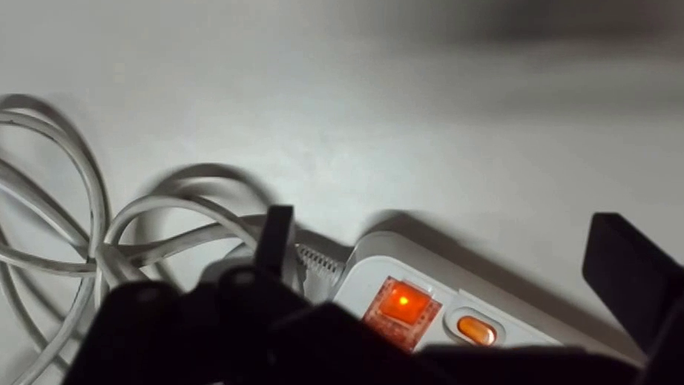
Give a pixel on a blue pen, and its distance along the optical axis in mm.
I can't tell, because I don't see any blue pen.
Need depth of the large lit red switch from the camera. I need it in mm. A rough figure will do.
Approx. 289 millimetres.
